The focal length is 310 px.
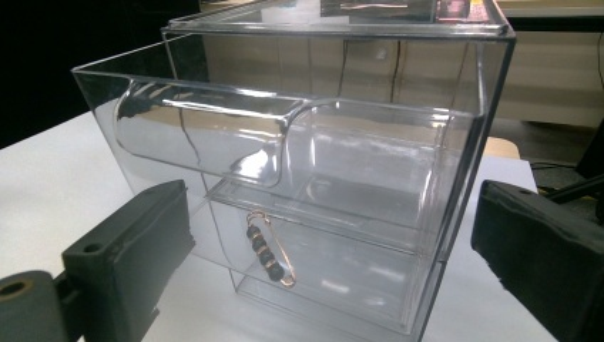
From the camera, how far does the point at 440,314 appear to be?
249mm

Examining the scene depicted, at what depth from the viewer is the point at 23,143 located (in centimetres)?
54.6

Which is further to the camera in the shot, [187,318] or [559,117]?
[559,117]

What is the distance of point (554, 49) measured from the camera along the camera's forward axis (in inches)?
50.47

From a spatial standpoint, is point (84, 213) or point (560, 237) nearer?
point (560, 237)

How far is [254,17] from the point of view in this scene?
0.21 metres

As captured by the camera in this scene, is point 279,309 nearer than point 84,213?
Yes

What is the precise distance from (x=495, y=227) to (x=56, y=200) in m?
0.49

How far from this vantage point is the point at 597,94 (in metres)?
1.32

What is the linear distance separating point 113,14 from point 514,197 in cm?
190.3

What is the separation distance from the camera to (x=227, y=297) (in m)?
0.27

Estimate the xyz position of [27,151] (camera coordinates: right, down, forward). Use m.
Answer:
(-0.461, -0.032, 0.518)

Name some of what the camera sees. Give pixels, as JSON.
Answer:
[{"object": "box", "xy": [314, 164]}]

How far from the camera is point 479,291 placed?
0.26 meters

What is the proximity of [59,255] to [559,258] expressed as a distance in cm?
41.0

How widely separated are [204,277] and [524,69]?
1610 millimetres

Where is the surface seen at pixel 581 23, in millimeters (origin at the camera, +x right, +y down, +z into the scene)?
(865, -454, 952)

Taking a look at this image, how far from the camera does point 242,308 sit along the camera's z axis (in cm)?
26.4
